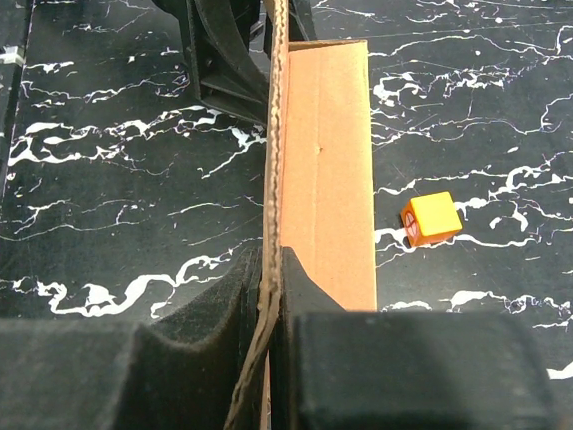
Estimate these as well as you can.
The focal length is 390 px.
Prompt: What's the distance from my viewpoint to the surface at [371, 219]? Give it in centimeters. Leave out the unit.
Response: 21.2

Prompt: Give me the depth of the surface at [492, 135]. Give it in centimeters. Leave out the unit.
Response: 32.5

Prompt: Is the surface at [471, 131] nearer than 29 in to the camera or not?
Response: Yes

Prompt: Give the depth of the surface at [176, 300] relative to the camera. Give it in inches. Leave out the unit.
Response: 10.9

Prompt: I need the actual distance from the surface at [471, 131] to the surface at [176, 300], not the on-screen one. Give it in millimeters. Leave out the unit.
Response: 270

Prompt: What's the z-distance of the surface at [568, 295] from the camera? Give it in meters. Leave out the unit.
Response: 0.278

